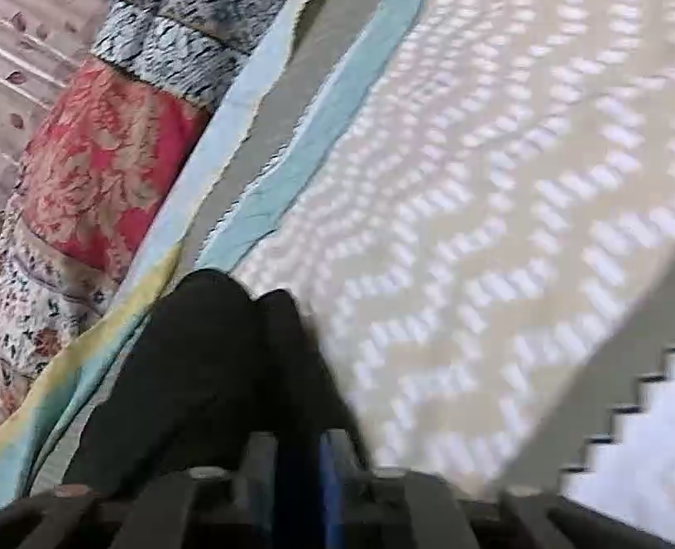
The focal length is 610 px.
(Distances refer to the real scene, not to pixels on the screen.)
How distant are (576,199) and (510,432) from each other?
6.8cm

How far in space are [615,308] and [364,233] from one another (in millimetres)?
146

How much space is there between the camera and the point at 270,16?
0.62m

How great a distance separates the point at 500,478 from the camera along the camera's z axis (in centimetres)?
14.5

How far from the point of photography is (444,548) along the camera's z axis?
71 millimetres

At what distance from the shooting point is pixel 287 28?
554mm

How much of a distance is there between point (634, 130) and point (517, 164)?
0.157ft

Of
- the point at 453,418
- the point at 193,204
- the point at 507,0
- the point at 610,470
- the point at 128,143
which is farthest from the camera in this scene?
the point at 128,143

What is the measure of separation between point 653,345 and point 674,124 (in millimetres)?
61

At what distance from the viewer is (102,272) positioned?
25.71 inches

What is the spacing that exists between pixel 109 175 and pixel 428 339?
21.08 inches

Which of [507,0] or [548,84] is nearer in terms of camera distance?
[548,84]

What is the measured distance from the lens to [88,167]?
2.086 feet

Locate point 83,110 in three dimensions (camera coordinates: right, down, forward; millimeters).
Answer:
(-289, -191, 646)

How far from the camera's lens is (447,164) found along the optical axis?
9.31 inches

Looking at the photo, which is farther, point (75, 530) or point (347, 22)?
point (347, 22)

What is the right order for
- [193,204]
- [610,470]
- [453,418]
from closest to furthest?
[610,470] < [453,418] < [193,204]

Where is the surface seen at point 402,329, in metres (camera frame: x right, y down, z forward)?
(0.023, 0.019, 0.212)

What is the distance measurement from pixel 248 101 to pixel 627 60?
17.24 inches

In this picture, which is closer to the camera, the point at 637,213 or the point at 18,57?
the point at 637,213

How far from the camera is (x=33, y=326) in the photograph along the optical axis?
0.65 metres

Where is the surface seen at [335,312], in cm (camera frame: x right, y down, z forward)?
(-0.1, 1.6, 25.9)

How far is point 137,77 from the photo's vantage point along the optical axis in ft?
2.09
